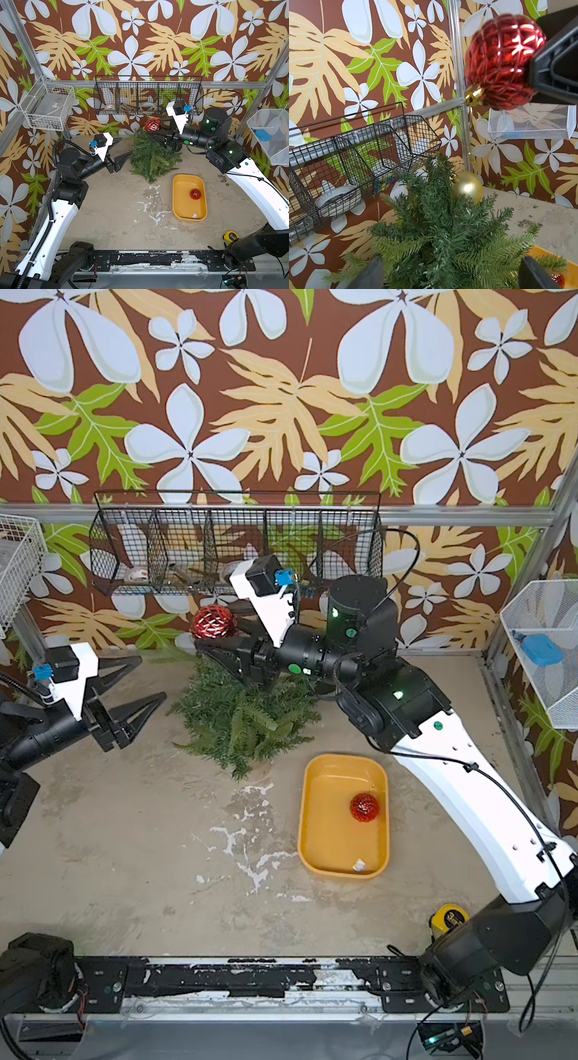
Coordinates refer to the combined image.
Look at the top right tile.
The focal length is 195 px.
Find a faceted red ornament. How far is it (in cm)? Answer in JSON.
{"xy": [501, 61], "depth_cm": 11.0}
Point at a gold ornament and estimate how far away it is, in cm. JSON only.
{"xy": [468, 185], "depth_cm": 29.0}
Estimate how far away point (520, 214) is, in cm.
73.3
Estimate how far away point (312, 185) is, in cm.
47.1
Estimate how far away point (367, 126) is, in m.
0.530
